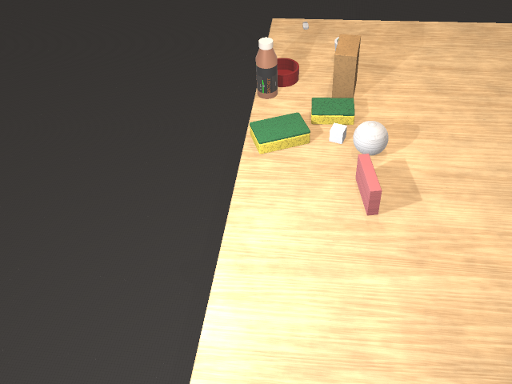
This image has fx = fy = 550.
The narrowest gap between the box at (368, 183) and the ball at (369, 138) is 4.4 cm.
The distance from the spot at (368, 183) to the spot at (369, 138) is 13.1 cm.
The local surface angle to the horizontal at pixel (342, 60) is 90 degrees.
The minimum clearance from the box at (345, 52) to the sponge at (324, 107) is 1.9 cm.
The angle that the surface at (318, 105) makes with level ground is 0 degrees.
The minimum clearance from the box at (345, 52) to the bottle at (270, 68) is 12.3 cm.
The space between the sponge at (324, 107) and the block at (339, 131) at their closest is 2.8 cm.
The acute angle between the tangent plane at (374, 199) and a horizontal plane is 90 degrees.
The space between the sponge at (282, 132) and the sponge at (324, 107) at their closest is 2.5 cm.
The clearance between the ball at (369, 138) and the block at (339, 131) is 2.3 cm.
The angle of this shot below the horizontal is 44 degrees.
